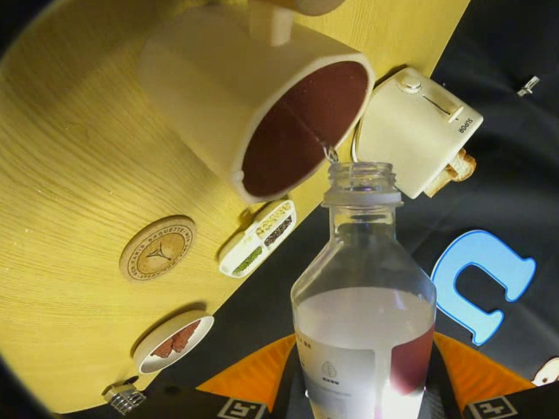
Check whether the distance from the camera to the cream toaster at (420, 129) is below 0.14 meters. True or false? False
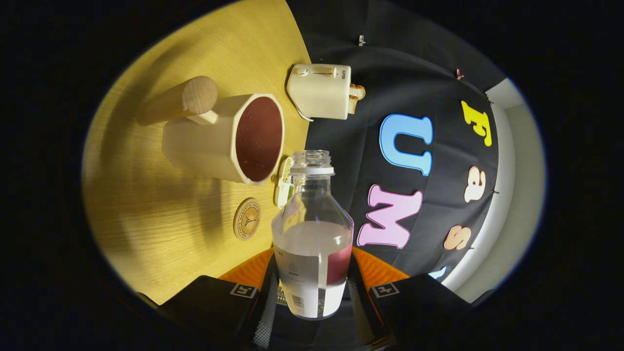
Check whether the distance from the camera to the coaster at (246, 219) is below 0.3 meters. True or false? True
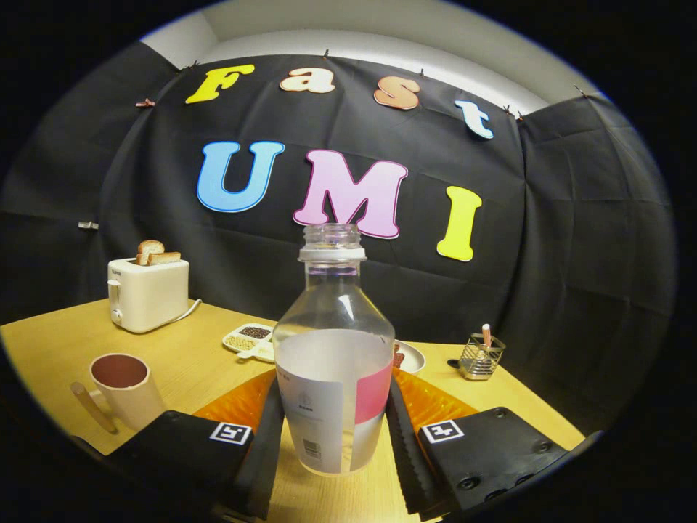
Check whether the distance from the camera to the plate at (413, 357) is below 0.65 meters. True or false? True
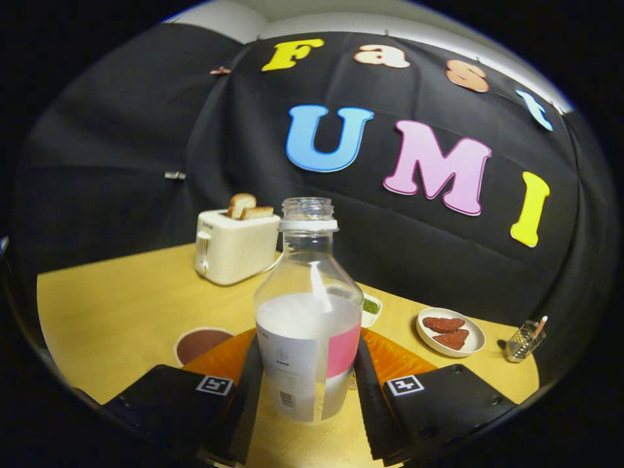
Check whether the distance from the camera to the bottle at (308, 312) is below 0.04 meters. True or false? False
